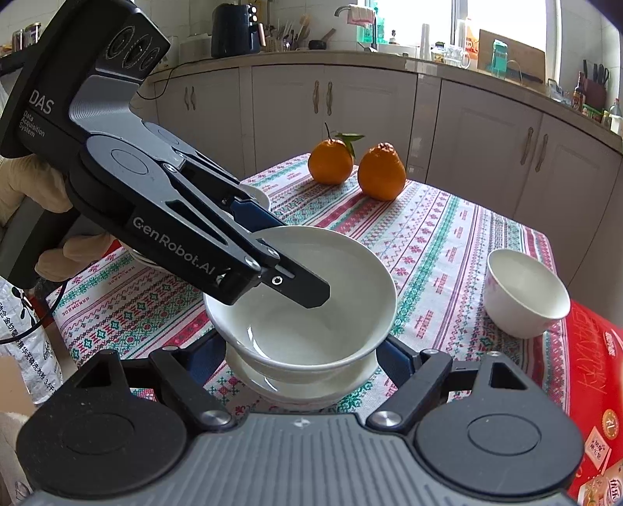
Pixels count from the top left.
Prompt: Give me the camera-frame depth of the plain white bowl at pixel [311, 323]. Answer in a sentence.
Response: The scene depth at the plain white bowl at pixel [311, 323] is 17.8 cm.

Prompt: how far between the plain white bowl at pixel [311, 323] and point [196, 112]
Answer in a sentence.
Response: Taking depth into account, the plain white bowl at pixel [311, 323] and point [196, 112] are 164.3 cm apart.

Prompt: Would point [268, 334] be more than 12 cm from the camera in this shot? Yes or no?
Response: yes

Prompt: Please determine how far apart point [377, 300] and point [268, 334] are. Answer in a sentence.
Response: The Euclidean distance from point [377, 300] to point [268, 334] measures 6.7 cm.

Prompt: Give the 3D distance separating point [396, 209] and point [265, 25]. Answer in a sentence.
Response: In the real scene, point [396, 209] and point [265, 25] are separated by 168.5 cm, point to point.

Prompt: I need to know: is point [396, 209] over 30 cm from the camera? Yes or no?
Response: yes

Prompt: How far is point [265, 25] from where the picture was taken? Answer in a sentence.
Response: The range from the camera to point [265, 25] is 130.4 cm.

